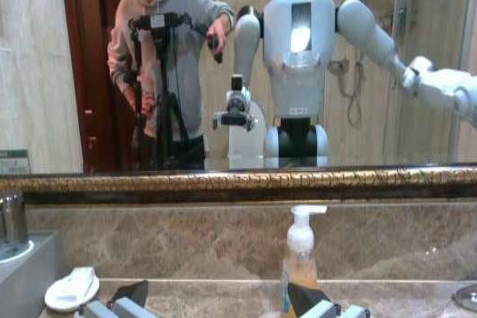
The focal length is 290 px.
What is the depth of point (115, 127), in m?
1.630
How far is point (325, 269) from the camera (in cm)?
50.4
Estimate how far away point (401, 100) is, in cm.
211.9
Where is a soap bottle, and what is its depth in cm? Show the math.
Pixel: (300, 268)
Endpoints: (284, 261), (315, 265)
Size in pixels = sqrt((315 - 284)**2 + (265 - 261)**2) = 31 px
Real size ~ 4.3 cm
Distance = focal length * real size / size in pixels = 290 * 4.3 / 31 = 40.2 cm
